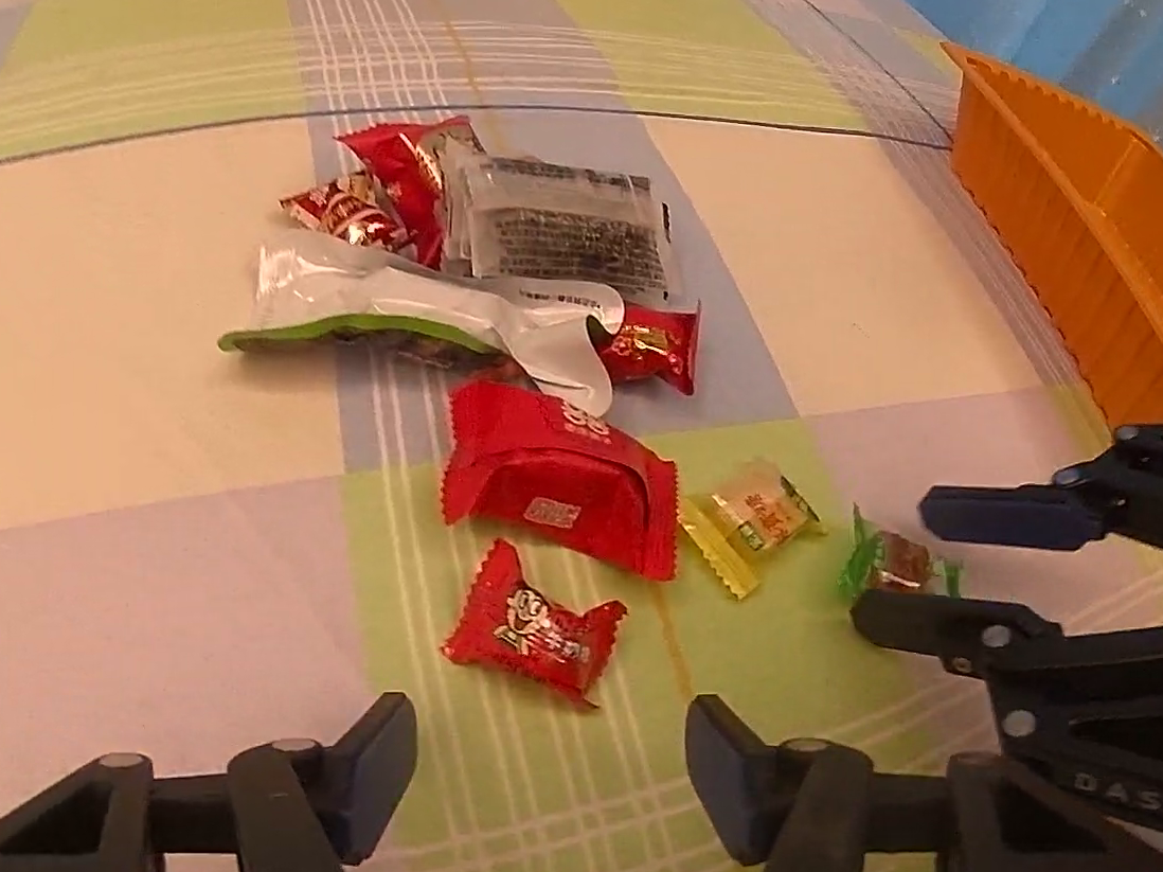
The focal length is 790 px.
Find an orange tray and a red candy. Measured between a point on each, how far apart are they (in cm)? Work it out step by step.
Orange tray: at (1121, 318), depth ~ 27.4 cm
Red candy: at (510, 624), depth ~ 18.4 cm
Offset in the image plane ~ 28.2 cm
Depth offset = 27.4 - 18.4 = 9.0 cm
Straight-line distance = sqrt(offset in the image plane**2 + depth offset**2) = sqrt(28.2**2 + 9.0**2) = 29.6 cm
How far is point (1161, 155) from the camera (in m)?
0.382
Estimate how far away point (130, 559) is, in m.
0.185
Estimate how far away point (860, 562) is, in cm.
21.7
